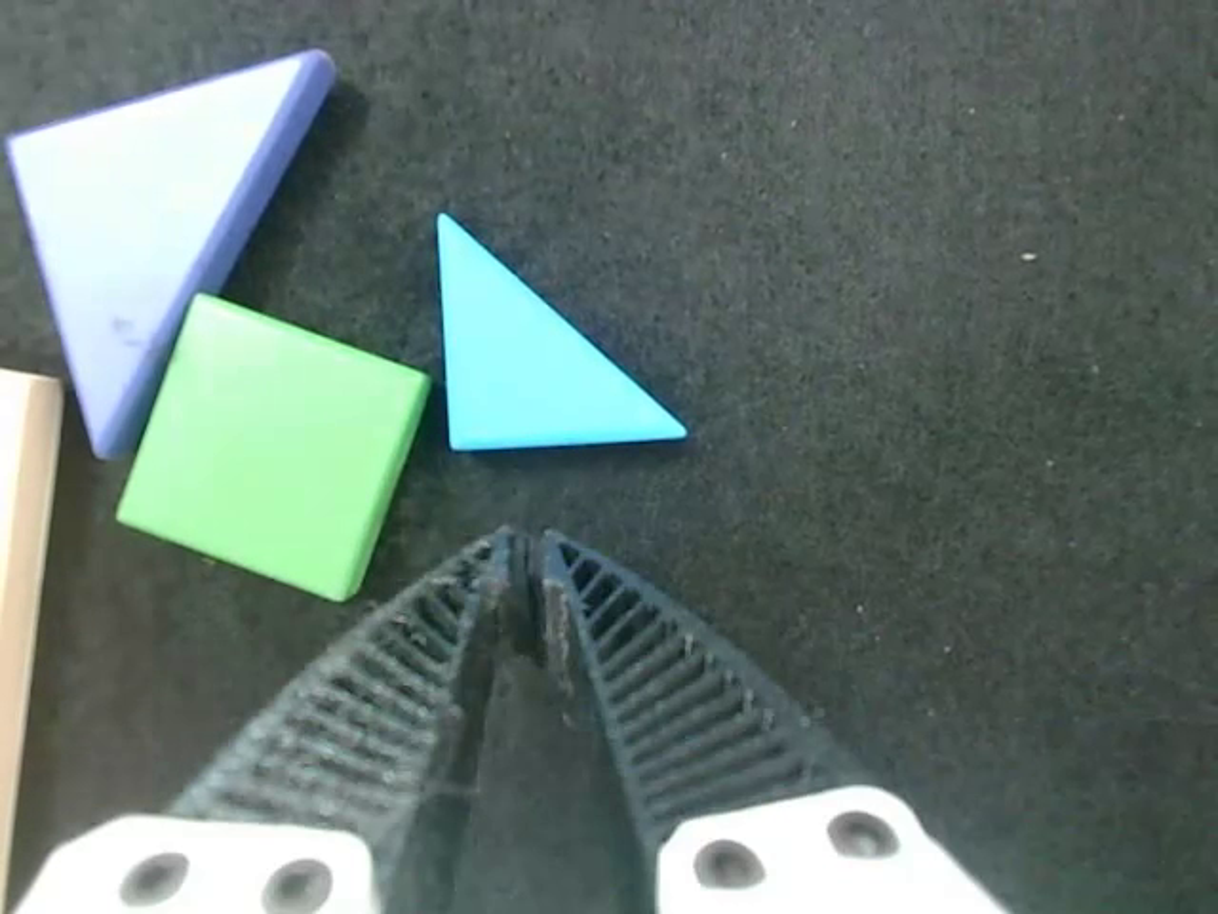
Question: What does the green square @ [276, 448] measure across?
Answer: Something like 0.038 meters.

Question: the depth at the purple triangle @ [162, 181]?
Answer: 0.129 meters from the camera.

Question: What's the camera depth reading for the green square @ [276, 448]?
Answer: Roughly 0.131 meters.

